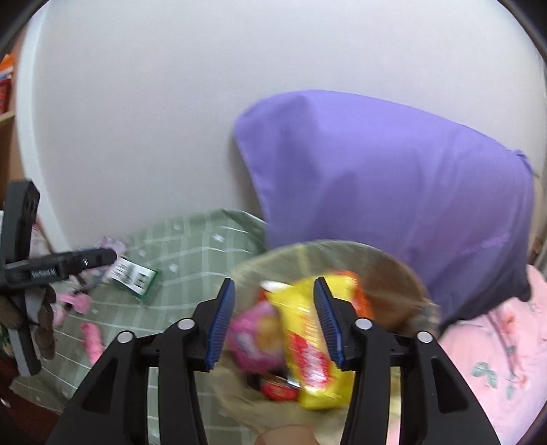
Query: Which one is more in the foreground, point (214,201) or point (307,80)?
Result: point (307,80)
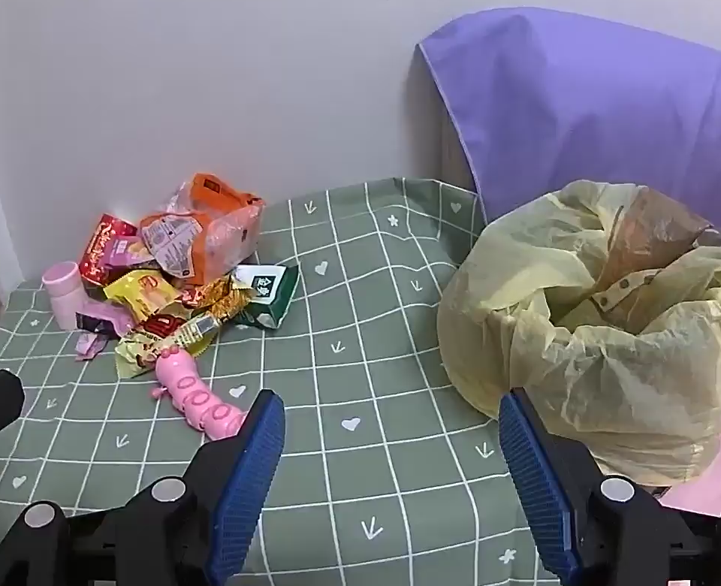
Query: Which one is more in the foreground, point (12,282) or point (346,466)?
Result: point (346,466)
